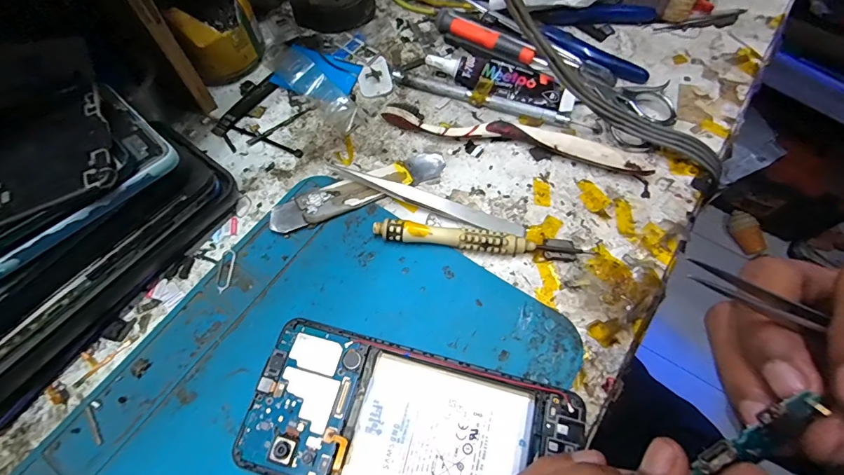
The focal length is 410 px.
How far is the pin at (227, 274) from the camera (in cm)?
23.8
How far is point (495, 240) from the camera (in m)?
0.23
